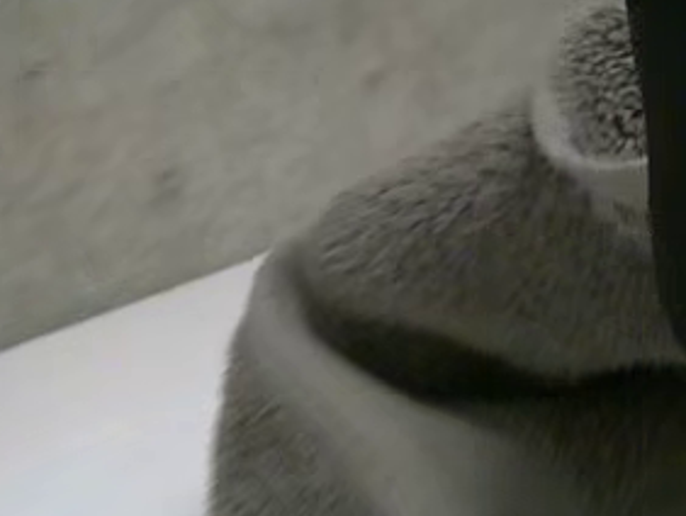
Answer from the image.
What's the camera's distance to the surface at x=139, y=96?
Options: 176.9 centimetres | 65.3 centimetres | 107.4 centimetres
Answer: 65.3 centimetres
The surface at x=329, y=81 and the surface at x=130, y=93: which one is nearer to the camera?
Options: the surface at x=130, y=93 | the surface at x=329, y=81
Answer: the surface at x=130, y=93
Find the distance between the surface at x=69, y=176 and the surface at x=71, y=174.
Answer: 0.2 centimetres
